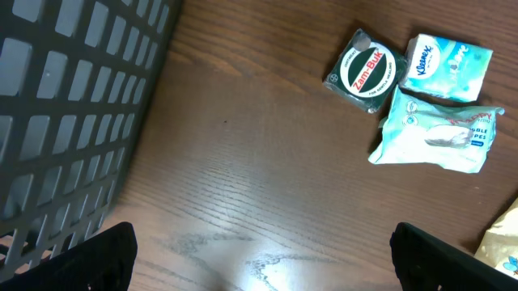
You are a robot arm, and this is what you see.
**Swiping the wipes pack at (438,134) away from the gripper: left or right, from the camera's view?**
right

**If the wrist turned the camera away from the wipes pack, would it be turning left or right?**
left

